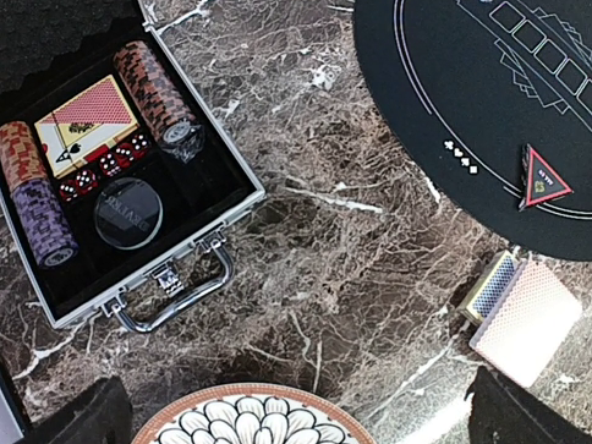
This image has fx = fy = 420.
Operator: whats the distance gripper tips -> the poker chip at pixel 176,131
Robot: 28.1 cm
